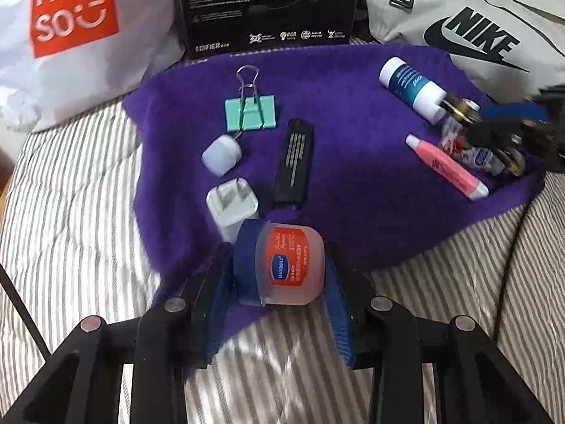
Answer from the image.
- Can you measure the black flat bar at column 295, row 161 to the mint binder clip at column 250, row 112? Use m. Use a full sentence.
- Between the black flat bar at column 295, row 161 and the mint binder clip at column 250, row 112, the distance is 0.061 meters.
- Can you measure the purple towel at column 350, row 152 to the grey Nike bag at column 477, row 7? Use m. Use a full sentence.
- Between the purple towel at column 350, row 152 and the grey Nike bag at column 477, row 7, the distance is 0.258 meters.
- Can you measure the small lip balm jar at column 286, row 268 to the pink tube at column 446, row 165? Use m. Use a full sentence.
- Between the small lip balm jar at column 286, row 268 and the pink tube at column 446, row 165, the distance is 0.180 meters.
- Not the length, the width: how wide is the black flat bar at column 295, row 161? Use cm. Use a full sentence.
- The real width of the black flat bar at column 295, row 161 is roughly 2.4 centimeters.
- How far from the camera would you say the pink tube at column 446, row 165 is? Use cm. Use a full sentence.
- In this image, the depth of the pink tube at column 446, row 165 is roughly 20.9 centimeters.
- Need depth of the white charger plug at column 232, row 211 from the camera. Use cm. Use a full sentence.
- Along the camera's viewing axis, the white charger plug at column 232, row 211 is 16.7 centimeters out.
